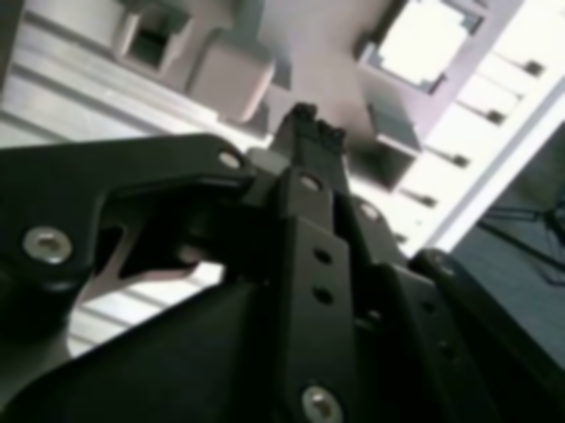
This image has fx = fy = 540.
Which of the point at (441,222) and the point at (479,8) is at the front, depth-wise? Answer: It looks like the point at (479,8) is nearer.
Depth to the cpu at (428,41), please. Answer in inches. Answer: The depth is 12.7 inches.
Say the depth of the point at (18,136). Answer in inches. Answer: Roughly 15.2 inches.
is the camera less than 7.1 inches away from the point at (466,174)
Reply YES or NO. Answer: NO
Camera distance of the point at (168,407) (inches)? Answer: The point at (168,407) sits about 2.5 inches away.
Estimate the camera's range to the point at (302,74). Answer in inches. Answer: I'd estimate 13.8 inches.
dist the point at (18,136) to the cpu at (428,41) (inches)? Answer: That's roughly 11.5 inches.
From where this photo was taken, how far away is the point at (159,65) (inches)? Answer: About 12.1 inches from the camera.
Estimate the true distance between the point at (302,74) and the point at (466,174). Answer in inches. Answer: It comes to 5.8 inches.
